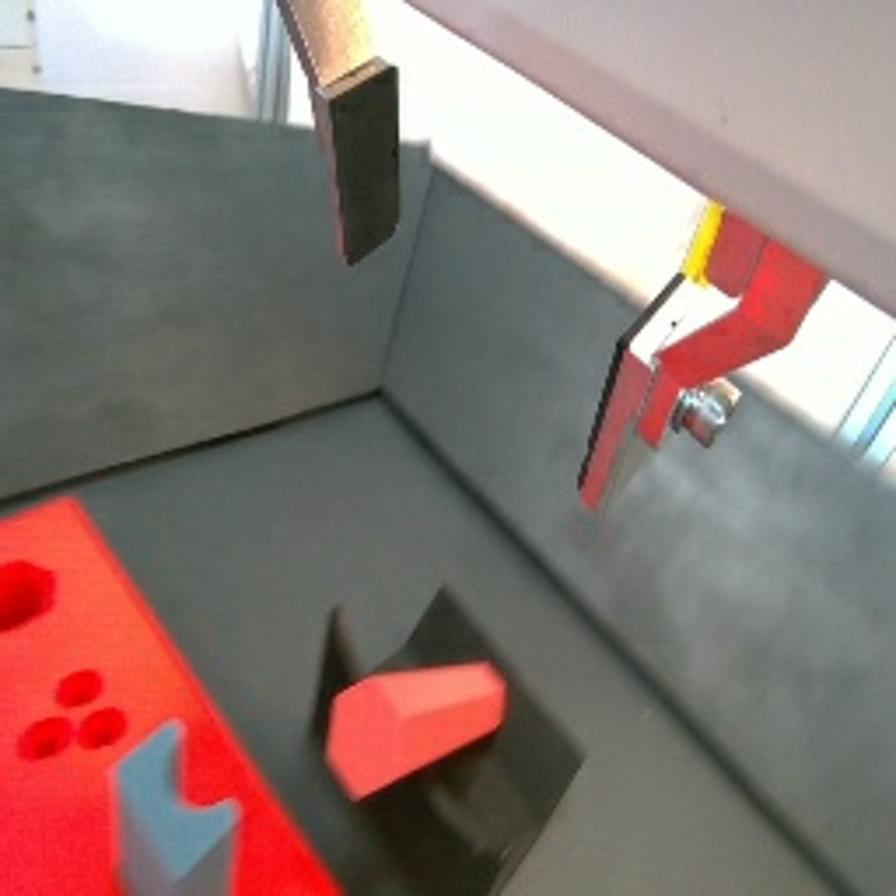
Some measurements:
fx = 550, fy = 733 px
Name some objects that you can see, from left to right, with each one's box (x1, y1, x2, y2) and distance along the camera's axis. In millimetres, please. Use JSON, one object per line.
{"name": "red board with holes", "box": [0, 500, 340, 896], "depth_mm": 249}
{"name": "gray plastic bracket", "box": [112, 721, 242, 896], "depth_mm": 169}
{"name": "black plastic holder", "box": [312, 588, 584, 896], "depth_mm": 241}

